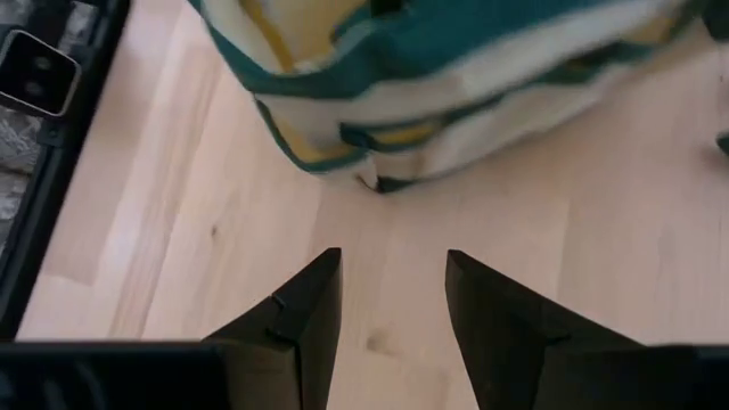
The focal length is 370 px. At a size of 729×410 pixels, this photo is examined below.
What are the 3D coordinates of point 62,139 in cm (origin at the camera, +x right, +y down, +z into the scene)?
(-21.5, -4.5, 26.1)

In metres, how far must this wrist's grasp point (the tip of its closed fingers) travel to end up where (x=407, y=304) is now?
0.10

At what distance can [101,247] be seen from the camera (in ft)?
0.80

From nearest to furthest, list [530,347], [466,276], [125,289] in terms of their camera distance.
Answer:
[530,347]
[466,276]
[125,289]

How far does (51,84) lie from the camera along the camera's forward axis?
244 millimetres

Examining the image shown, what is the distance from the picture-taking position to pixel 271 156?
0.779 ft

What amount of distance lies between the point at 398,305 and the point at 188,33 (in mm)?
241

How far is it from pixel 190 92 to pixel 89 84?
0.259 feet

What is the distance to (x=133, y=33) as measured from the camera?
0.28 metres

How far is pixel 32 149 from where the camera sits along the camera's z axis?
26.5cm

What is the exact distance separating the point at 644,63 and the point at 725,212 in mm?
116

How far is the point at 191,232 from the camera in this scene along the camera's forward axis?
237 millimetres

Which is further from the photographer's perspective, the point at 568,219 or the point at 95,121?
the point at 95,121

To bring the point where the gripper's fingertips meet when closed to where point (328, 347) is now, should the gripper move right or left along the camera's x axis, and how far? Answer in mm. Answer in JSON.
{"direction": "left", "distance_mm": 19}

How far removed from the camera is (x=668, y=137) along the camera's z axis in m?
0.20

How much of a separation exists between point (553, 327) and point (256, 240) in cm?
19.3

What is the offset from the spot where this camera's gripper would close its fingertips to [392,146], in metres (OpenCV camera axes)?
(0.000, -0.040, 0.032)

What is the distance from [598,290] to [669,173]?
7.5 cm

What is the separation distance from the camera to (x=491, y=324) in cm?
7.7

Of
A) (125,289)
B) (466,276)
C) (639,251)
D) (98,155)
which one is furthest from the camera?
(98,155)

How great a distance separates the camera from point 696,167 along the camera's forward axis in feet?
0.64

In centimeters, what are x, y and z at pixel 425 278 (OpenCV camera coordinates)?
(3.4, 4.2, 20.7)

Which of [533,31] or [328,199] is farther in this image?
[328,199]

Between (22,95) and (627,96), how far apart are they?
1.201ft

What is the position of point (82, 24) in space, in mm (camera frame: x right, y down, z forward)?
(-210, -133, 272)

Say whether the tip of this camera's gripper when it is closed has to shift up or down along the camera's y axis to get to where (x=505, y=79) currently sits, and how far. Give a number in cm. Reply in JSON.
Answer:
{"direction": "up", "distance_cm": 5.4}

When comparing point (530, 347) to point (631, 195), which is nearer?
point (530, 347)
